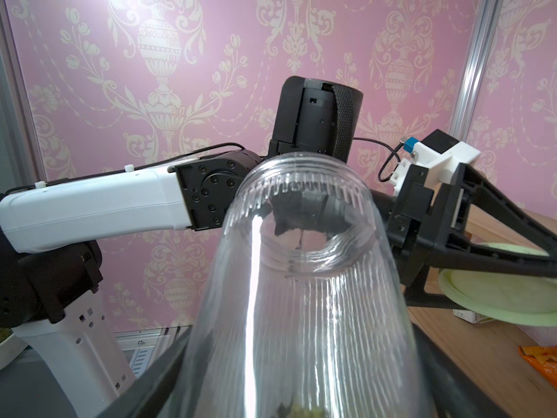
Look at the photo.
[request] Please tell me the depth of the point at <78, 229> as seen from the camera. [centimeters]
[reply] 23.7 centimeters
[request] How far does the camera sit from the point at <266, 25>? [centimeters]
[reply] 50.8 centimeters
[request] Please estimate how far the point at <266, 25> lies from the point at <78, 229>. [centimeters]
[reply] 50.2 centimeters
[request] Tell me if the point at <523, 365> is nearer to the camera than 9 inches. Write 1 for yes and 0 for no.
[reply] 0
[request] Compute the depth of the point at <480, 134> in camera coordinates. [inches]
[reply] 22.5 inches
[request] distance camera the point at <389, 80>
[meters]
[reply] 0.571 meters
